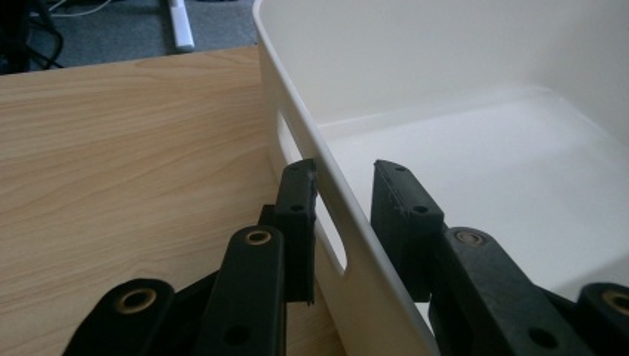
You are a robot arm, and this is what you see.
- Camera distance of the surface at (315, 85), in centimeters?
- It's about 20.5 cm away.
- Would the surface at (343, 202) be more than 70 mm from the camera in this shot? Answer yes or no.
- Yes
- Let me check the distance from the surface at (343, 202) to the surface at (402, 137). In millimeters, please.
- Close to 159 mm.
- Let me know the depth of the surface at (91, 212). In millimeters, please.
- Approximately 176 mm.
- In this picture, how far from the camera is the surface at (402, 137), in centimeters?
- Maybe 23.1 cm.
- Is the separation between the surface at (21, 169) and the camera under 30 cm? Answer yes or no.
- Yes
